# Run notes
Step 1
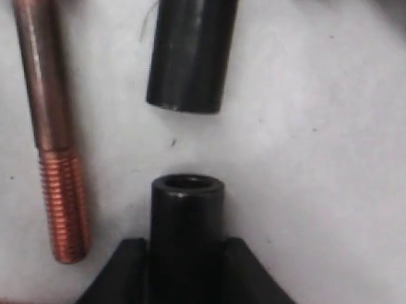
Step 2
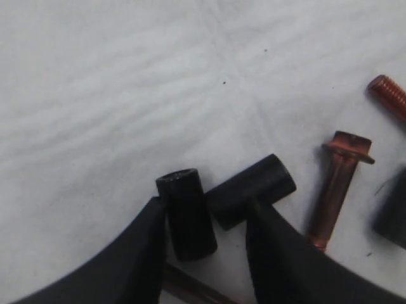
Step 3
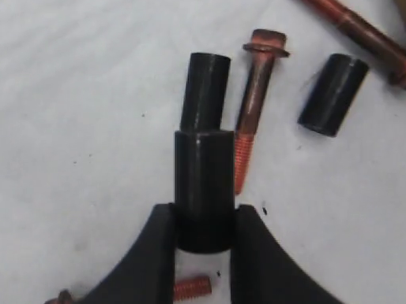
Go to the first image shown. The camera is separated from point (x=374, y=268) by 13.6cm.
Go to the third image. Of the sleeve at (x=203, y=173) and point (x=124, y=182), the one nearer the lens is the sleeve at (x=203, y=173).
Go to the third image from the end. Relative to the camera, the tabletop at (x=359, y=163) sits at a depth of 12.7cm.
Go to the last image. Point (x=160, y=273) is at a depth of 8.1cm.
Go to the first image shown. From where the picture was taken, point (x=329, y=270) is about 13.4cm away.
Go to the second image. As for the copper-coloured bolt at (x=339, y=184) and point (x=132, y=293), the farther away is the copper-coloured bolt at (x=339, y=184).
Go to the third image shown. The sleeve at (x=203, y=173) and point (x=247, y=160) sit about 6.9cm from each other.
